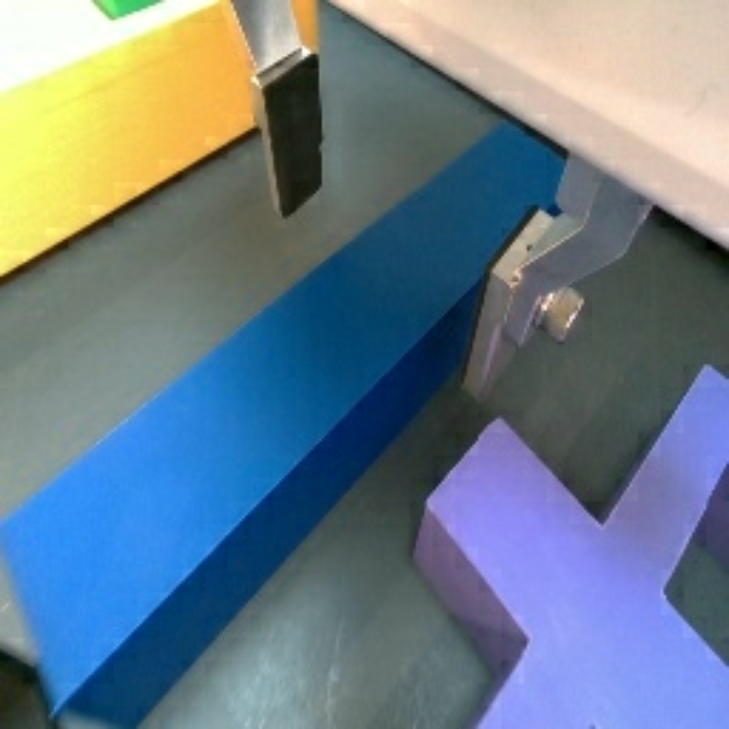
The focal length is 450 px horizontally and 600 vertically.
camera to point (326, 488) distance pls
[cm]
Maybe 13.1 centimeters.
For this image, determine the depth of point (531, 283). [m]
0.109 meters from the camera.
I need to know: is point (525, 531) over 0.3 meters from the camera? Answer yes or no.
No
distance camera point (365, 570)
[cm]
I'd say 13.4 centimeters.
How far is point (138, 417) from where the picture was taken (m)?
The camera is 0.114 meters from point (138, 417).
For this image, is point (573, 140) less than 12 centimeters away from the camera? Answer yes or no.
Yes
